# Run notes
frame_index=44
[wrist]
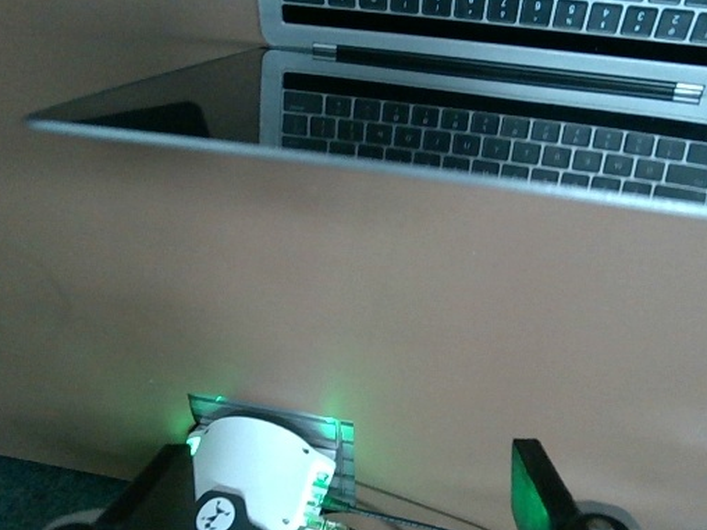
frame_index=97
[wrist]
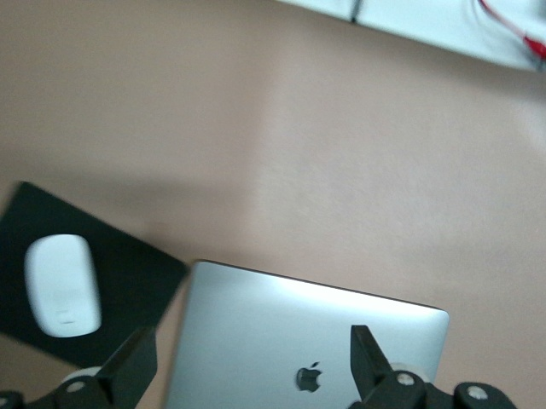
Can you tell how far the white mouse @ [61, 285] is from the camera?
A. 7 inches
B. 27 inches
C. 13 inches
C
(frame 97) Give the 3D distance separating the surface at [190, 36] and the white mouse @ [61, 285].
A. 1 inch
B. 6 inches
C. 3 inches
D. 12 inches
D
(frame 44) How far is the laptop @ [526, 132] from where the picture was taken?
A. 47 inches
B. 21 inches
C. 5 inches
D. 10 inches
D
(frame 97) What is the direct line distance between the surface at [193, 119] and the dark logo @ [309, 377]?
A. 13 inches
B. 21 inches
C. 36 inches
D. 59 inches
A
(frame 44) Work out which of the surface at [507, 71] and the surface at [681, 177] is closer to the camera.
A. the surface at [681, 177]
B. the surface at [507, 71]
A
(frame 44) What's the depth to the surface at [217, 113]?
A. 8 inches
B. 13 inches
A
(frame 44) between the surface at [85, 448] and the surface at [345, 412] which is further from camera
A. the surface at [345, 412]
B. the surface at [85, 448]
B
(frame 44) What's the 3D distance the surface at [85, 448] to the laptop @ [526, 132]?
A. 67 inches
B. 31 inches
B
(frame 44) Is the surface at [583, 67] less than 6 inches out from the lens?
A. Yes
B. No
B
